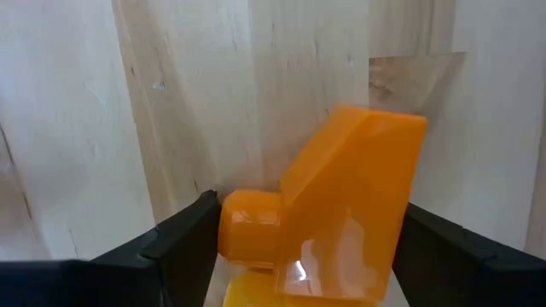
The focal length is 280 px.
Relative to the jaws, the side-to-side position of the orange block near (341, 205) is 1.0 cm right.
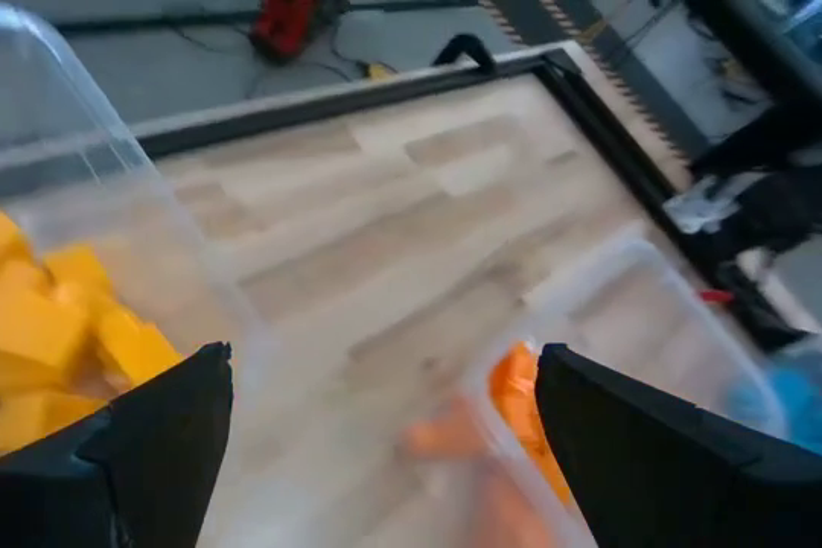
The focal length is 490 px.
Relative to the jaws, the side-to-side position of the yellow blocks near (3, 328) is 20.7 cm left.
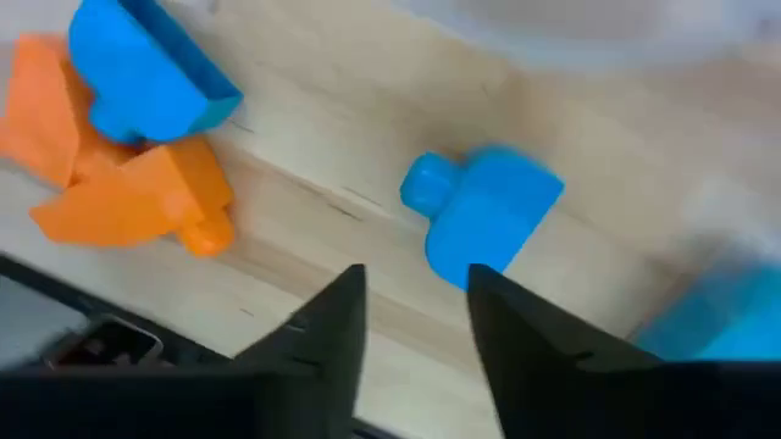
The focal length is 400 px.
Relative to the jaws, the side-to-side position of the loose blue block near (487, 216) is 3.0 cm right.
